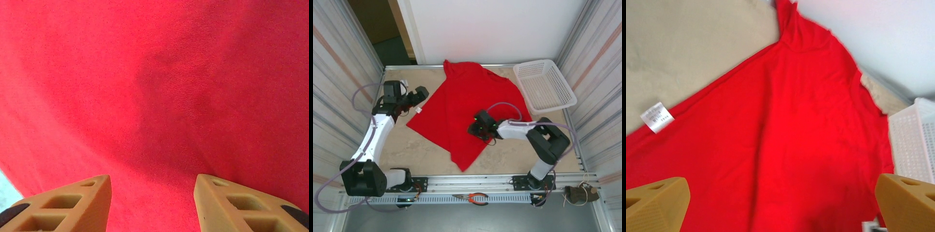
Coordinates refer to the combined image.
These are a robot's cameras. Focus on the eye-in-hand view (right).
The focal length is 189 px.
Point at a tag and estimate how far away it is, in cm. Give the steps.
Pixel: (657, 117)
Endpoints: (649, 108), (664, 127)
Apparent size = √((664 - 649)² + (127 - 108)²) = 24 px
Actual size ≈ 3.2 cm
Depth = focal length · actual size / apparent size = 189 · 3.2 / 24 = 25.2 cm
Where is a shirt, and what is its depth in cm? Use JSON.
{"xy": [800, 125], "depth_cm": 39.5}
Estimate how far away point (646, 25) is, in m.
0.27
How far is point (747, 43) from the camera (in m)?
0.37
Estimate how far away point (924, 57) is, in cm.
64.4
